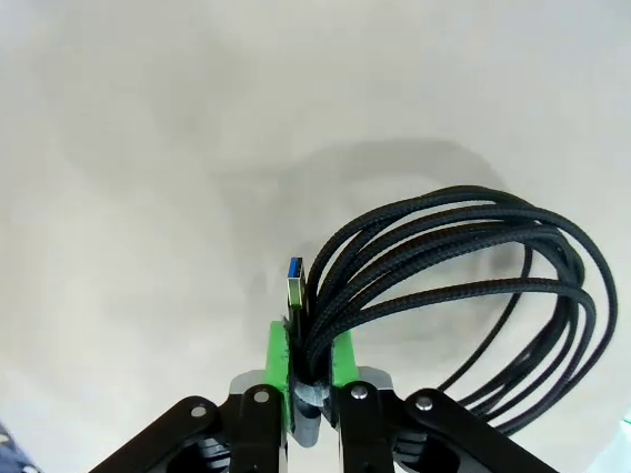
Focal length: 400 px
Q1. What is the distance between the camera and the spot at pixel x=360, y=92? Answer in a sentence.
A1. The camera sees the spot at pixel x=360, y=92 at a depth of 153mm.

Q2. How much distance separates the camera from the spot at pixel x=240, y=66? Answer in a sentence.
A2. The depth of the spot at pixel x=240, y=66 is 147mm.

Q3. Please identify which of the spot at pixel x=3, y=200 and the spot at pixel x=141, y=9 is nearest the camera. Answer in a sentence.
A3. In this photo, of the spot at pixel x=3, y=200 and the spot at pixel x=141, y=9, the one closer to the camera is the spot at pixel x=141, y=9.

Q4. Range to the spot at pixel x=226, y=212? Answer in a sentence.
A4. The spot at pixel x=226, y=212 is at a depth of 177mm.

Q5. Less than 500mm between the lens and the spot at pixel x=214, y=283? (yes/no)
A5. Yes.

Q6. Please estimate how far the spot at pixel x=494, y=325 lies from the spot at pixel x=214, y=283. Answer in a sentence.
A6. The spot at pixel x=494, y=325 and the spot at pixel x=214, y=283 sit about 155mm from each other.

